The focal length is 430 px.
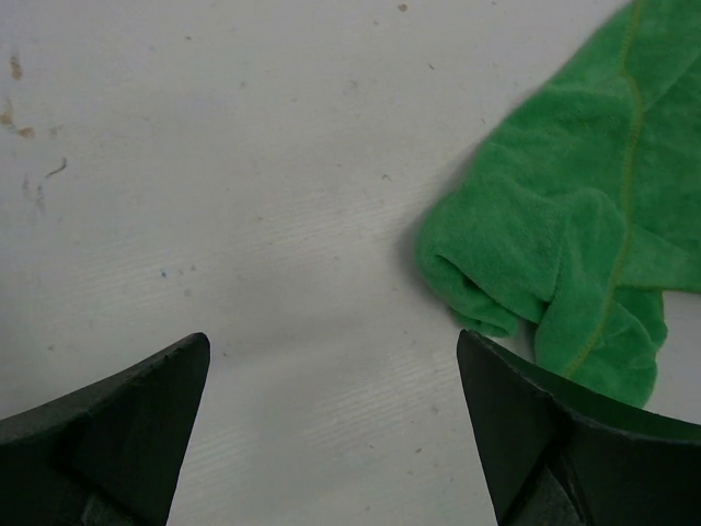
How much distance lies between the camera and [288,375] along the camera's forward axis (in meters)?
0.277

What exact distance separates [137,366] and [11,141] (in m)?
0.237

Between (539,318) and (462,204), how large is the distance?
3.48 inches

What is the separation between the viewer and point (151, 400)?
10.4cm

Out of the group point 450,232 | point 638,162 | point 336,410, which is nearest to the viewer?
point 450,232

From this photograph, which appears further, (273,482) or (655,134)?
(655,134)

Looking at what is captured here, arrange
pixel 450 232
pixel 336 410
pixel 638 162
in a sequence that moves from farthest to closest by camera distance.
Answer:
pixel 638 162, pixel 336 410, pixel 450 232

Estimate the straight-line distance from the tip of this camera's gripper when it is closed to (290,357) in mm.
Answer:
139

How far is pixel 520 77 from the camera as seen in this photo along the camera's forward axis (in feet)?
1.044

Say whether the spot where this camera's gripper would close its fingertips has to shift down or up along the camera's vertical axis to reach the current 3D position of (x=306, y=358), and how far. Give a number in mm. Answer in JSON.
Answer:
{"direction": "down", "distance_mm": 36}

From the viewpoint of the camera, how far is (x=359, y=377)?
0.935 ft

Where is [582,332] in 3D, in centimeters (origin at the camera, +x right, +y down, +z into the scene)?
(14.2, 4.2, 26.8)

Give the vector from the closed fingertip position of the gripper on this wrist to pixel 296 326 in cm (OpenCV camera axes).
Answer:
(-3.2, 1.4, 13.2)

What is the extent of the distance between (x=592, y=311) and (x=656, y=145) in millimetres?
165

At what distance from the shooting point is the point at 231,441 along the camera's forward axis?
269 mm

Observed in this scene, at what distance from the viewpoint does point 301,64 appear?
0.290m

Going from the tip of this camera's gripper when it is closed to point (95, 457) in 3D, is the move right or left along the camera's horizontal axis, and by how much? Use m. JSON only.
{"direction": "left", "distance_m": 0.042}

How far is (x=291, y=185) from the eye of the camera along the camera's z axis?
0.933ft

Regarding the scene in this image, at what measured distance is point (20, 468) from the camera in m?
0.063

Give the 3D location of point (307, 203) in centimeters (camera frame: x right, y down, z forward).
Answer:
(-3.4, -4.2, 28.6)

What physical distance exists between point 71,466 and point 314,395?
21.3cm

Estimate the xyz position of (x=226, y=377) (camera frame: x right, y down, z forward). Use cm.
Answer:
(-8.4, 7.1, 27.1)

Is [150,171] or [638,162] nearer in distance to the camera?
[150,171]

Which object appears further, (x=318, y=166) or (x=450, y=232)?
(x=318, y=166)

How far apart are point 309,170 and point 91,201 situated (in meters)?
0.137

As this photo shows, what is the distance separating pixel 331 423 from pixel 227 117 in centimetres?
21.2

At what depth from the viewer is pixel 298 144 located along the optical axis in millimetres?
287
